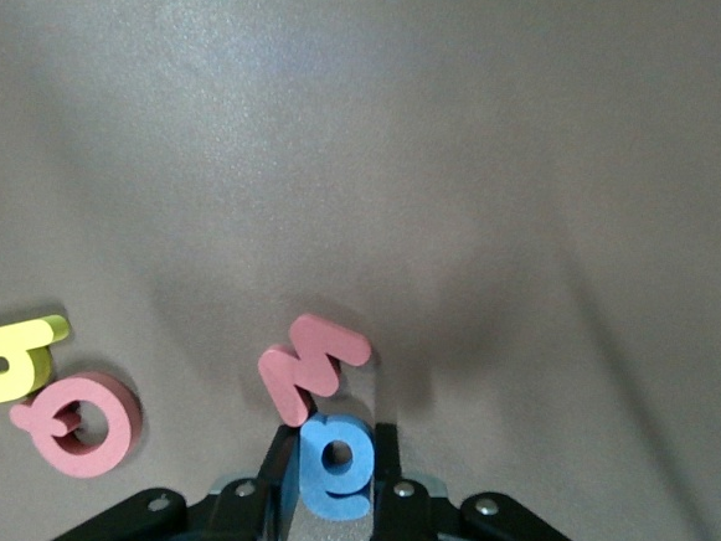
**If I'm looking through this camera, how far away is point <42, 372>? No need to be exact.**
Maybe 6 in.

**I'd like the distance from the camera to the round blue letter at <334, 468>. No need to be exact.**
6 in from the camera.

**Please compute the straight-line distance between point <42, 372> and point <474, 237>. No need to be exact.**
About 6 in.

